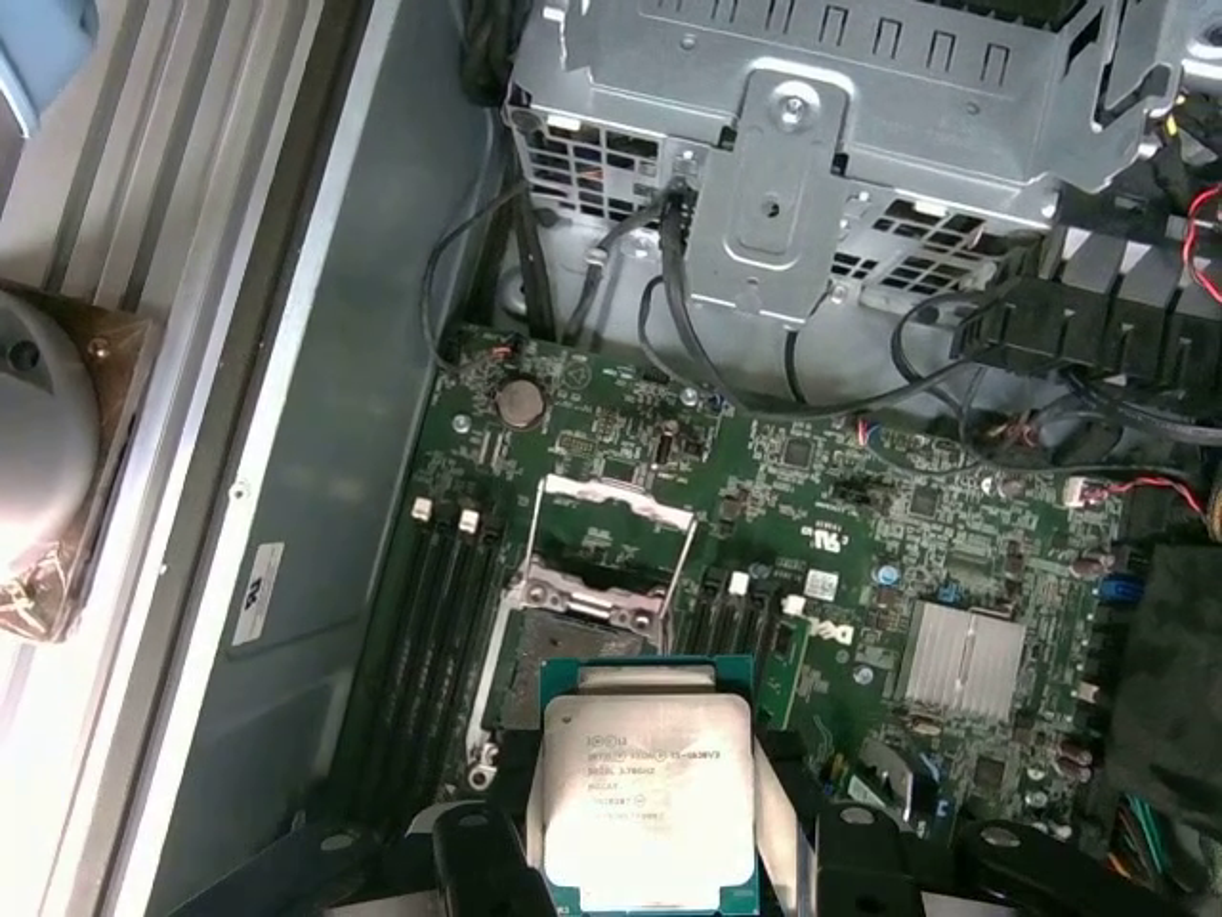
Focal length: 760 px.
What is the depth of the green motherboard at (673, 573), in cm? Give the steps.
Real size ≈ 29.1 cm
Endpoints: (414, 514), (1082, 668)
Size in the image = √((1082 − 414)² + (668 − 514)²) = 686 px
Depth = focal length × real size ÷ size in the image = 760 × 29.1 ÷ 686 = 32.2 cm
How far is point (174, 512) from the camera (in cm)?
18.3
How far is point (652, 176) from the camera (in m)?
0.294
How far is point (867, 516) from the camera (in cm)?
32.8
